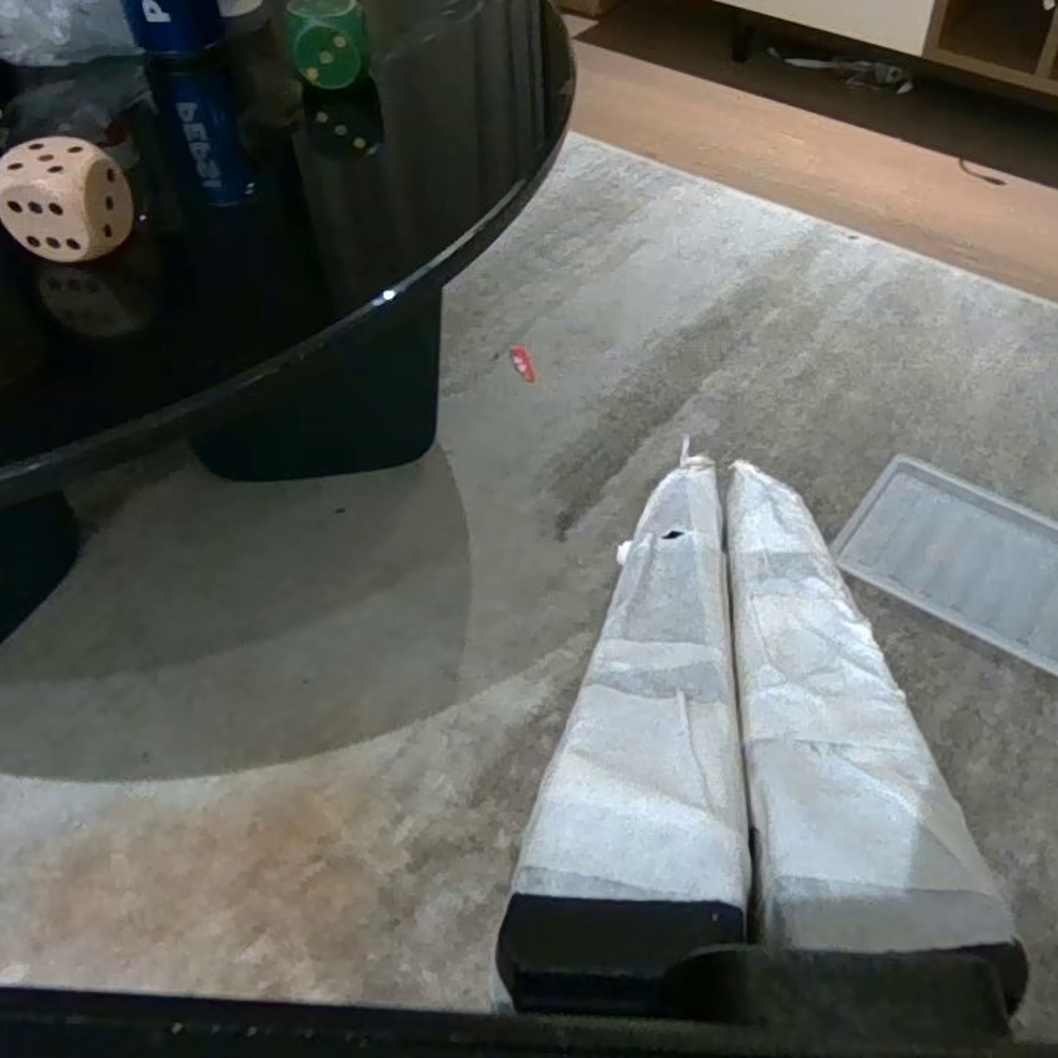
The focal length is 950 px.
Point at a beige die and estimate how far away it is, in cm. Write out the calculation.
Location: (62, 193)
Edges: (39, 138), (86, 259)
Size in pixels = sqrt((86 - 39)^2 + (259 - 138)^2) = 130 px
True size: about 6.6 cm
Depth = focal length * true size / size in pixels = 950 * 6.6 / 130 = 48.2 cm
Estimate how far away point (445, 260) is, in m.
0.525
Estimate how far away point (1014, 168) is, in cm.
150.6
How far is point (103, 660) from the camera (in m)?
0.856
